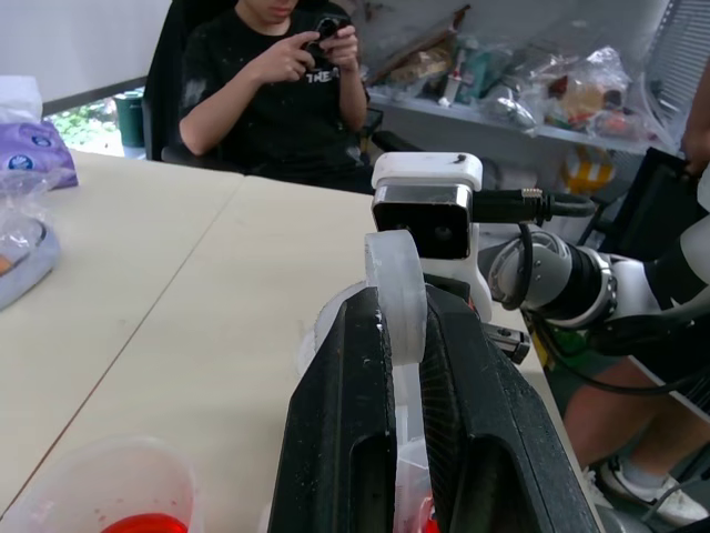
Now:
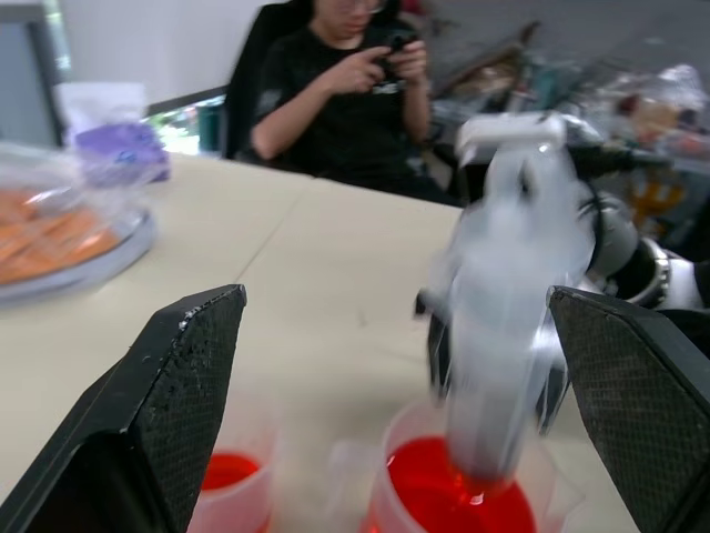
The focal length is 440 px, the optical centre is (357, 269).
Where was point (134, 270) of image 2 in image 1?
[34, 296]
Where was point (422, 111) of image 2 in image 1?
[358, 99]
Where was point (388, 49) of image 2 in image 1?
[317, 34]
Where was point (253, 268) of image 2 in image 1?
[176, 283]
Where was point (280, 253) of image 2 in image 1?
[207, 263]
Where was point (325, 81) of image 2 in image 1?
[253, 69]
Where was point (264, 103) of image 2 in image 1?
[189, 95]
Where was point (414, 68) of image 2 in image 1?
[347, 54]
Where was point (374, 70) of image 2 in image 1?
[304, 57]
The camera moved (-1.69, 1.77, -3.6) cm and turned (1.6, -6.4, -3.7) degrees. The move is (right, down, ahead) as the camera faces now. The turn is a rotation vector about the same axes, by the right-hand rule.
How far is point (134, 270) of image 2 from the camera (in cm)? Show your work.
Match in image 1: (34, 296)
Lens distortion: too large to triangulate
Depth by eye ~ 48.1 cm
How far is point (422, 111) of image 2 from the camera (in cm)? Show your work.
Match in image 1: (358, 99)
Lens distortion: small
Without the rotation = (358, 99) rotated by (-1.6, 6.4, 3.7) degrees = (418, 114)
Shift in x = 418 - 422 = -4 px, too small to triangulate
Depth by eye ~ 111.5 cm
